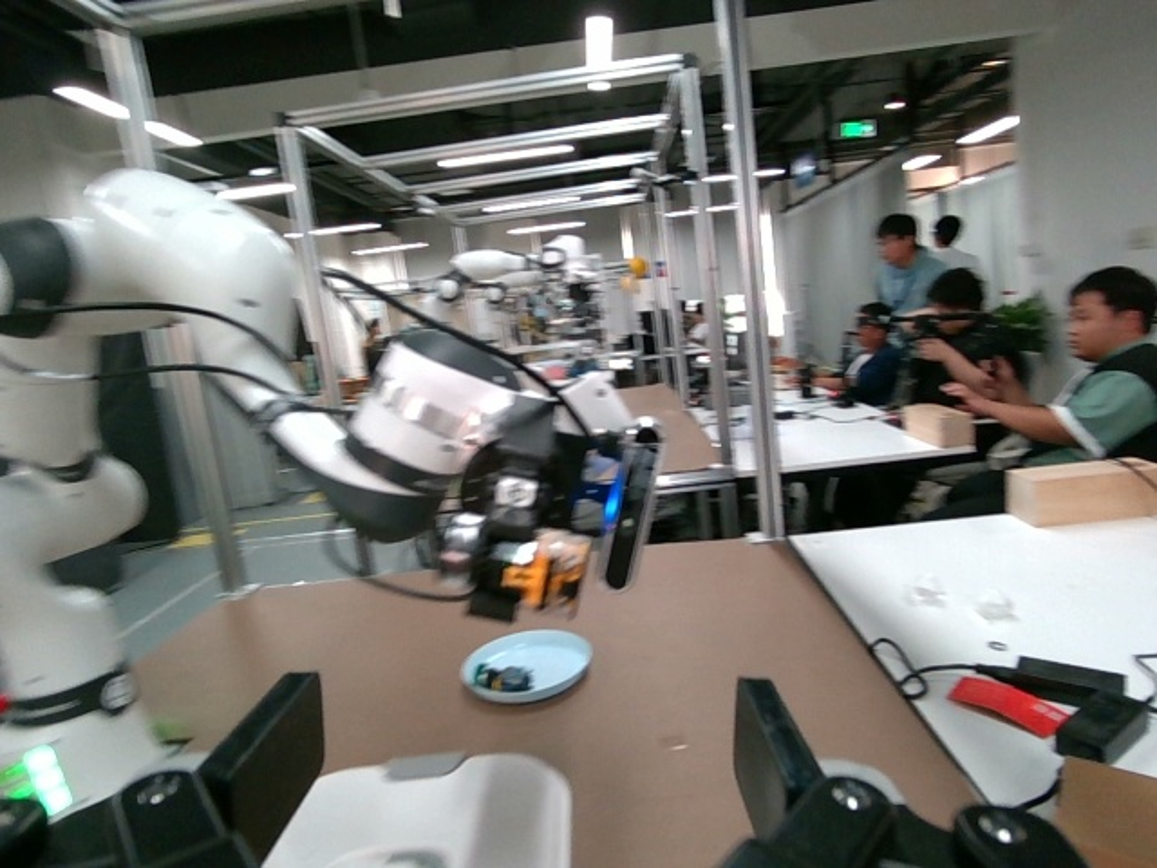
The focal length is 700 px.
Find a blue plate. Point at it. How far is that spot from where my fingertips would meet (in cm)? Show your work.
Where the fingertips would meet: pixel (536, 691), depth ≈ 16.4 cm
Blue plate: pixel (526, 666), depth ≈ 101.2 cm
Forward = object depth - fingertip depth = 101.2 - 16.4 = 84.8 cm
Right of the fingertips ≈ -7.0 cm
Down from the fingertips ≈ 27.3 cm
Straight-line distance = √(forward² + right² + down²) = √(84.8² + (-7.0)² + 27.3²) = 89.4 cm
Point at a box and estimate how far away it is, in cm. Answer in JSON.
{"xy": [422, 807], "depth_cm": 52.5}
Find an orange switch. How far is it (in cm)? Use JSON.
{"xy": [537, 570], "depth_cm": 45.8}
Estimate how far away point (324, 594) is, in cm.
144.4
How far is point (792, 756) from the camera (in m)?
0.117
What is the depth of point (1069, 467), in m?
1.372
